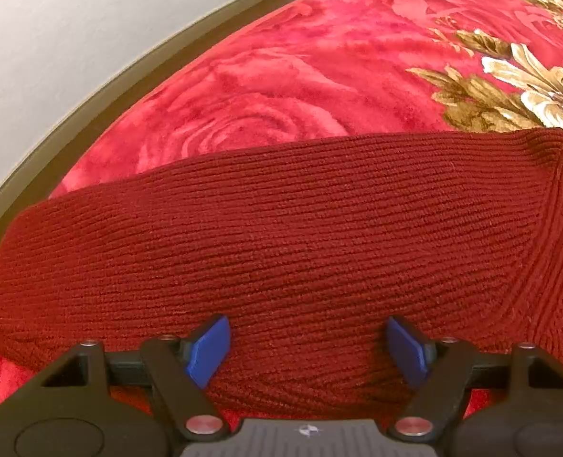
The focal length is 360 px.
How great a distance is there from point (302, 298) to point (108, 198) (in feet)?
0.441

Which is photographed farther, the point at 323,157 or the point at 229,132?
the point at 229,132

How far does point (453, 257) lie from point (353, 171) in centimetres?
7.5

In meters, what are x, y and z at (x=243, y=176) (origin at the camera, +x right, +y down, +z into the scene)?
(-0.022, -0.030, 0.205)

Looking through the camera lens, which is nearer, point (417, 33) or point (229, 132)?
point (229, 132)

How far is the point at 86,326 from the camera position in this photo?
16.3cm

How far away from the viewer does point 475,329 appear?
0.146 m

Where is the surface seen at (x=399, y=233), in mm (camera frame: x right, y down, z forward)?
(62, 3, 179)

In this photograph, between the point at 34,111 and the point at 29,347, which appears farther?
the point at 34,111

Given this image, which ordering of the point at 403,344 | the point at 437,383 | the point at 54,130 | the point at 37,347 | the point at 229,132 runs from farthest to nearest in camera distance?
the point at 54,130 > the point at 229,132 > the point at 37,347 > the point at 403,344 > the point at 437,383

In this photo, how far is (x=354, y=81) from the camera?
27.2cm

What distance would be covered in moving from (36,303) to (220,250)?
0.121 meters

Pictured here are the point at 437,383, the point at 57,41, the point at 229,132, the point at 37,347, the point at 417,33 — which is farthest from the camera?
the point at 57,41

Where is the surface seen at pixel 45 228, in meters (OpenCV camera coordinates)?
(-0.157, -0.001, 0.199)

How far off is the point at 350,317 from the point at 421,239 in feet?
0.190

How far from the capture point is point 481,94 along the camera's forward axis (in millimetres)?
277

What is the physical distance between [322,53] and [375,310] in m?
0.247

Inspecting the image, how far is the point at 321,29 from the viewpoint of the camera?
0.335 metres

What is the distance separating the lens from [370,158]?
0.207 m

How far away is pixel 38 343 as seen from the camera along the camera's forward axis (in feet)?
0.516

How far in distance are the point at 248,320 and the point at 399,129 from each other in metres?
0.170

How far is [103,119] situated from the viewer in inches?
41.33

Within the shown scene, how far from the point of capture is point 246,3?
137.5 cm
